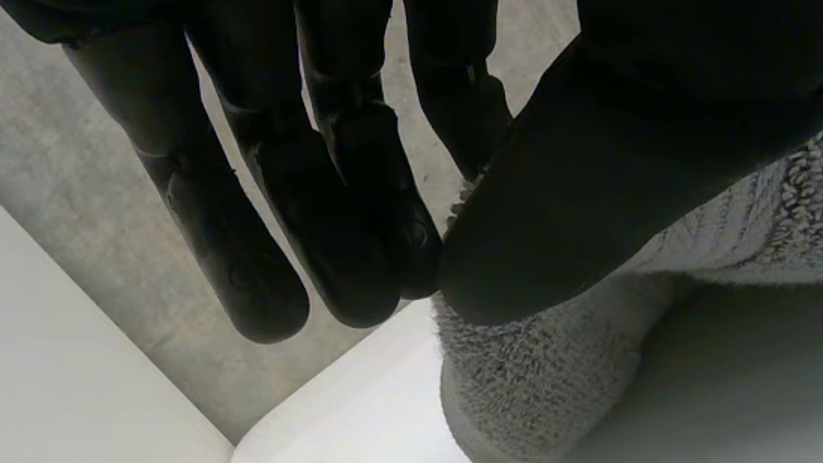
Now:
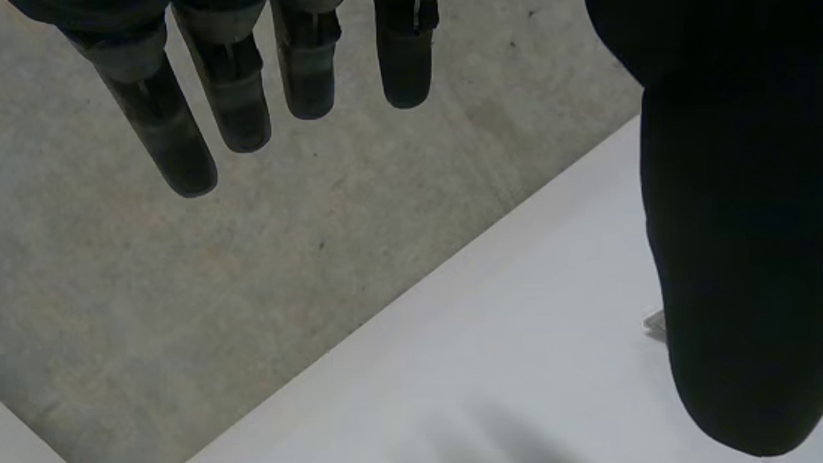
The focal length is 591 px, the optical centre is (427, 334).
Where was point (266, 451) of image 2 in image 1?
[378, 378]
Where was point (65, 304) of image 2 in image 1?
[178, 237]
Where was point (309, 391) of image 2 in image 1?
[416, 324]
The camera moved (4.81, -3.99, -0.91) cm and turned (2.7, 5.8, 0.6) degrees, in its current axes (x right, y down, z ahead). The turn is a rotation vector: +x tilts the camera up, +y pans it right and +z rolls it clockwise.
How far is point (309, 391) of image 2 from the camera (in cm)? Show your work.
Match in image 1: (416, 324)
Lens distortion: small
With the camera's turn undone = (416, 324) rotated by (-2.7, -5.8, -0.6) degrees = (356, 352)
Shift in x = 356 - 309 = 47 px
Pixels from centre = 356 - 427 = -71 px
Depth = (focal length * move right - pixels from centre * move ahead) / shift = (591 * 4.81 - (-71) * (-0.91)) / 47 = (2842.71 - 64.61) / 47 = 2778.1 / 47 = 59.1 cm
